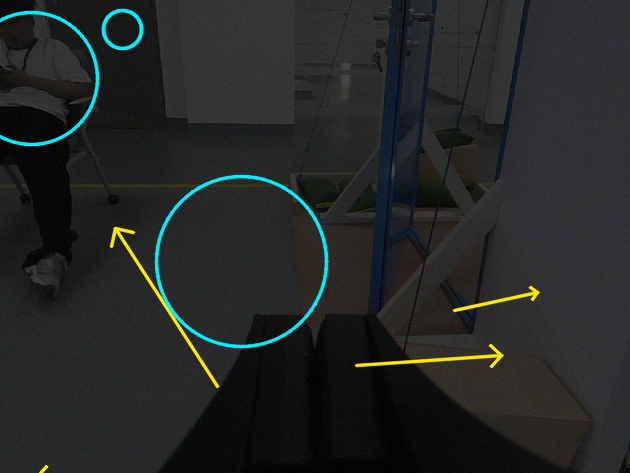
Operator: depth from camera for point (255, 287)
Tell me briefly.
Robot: About 2.09 metres.
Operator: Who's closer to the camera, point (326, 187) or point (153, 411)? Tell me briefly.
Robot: Point (153, 411) is closest.
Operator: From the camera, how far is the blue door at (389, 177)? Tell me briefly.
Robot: About 1.57 metres from the camera.
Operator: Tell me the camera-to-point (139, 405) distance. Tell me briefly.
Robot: Around 1.45 metres.
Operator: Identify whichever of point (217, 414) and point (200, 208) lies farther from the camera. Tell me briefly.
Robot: I think point (200, 208).
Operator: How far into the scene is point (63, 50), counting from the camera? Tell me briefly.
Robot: The camera is 2.59 metres from point (63, 50).
